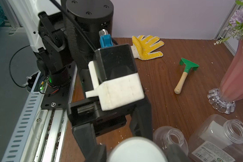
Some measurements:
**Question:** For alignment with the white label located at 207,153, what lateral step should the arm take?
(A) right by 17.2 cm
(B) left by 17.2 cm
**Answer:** (A)

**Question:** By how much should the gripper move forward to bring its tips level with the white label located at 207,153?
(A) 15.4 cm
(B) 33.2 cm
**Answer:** (A)

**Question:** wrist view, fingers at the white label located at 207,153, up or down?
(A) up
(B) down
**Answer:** (B)

